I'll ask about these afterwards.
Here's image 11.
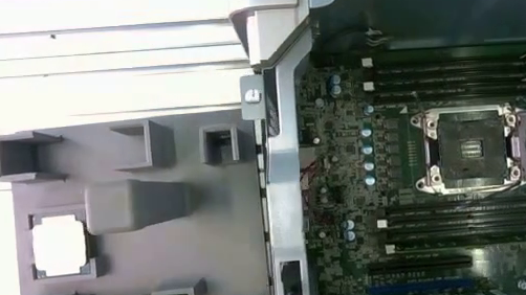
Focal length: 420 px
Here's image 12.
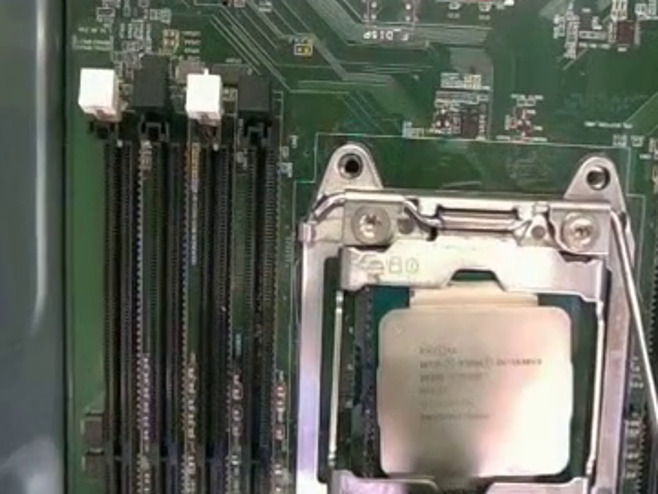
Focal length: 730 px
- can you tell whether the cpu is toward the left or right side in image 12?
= right
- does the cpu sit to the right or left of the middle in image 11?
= left
